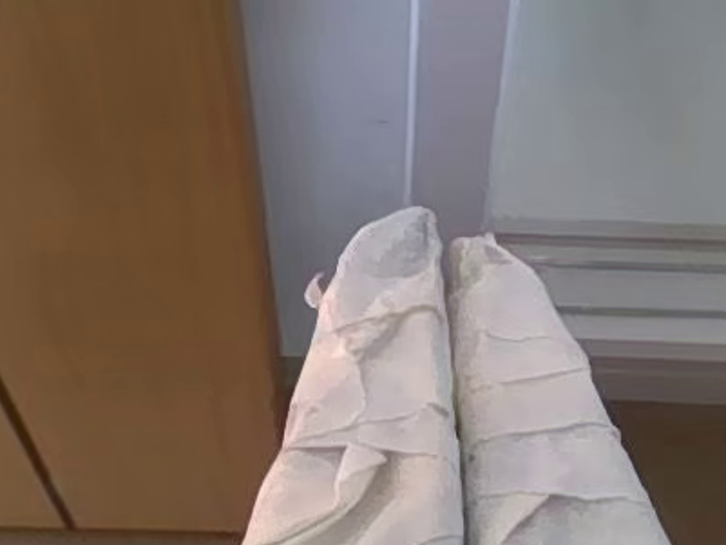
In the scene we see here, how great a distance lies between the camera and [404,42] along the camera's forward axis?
23.49 inches

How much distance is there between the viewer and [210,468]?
2.365ft

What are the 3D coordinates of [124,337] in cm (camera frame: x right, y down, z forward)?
(-12.2, 3.4, 60.1)

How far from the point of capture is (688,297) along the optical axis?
874mm

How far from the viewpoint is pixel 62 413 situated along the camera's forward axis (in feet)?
2.18

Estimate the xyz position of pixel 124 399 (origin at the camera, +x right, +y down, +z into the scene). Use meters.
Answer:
(-0.133, 0.071, 0.653)

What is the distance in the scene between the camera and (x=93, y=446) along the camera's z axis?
0.70m

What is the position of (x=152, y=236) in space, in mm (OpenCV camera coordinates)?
(-95, -16, 532)

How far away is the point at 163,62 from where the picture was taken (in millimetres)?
444

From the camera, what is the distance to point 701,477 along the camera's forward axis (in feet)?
2.85

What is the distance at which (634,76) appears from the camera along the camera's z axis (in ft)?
3.27

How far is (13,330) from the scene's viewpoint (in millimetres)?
593
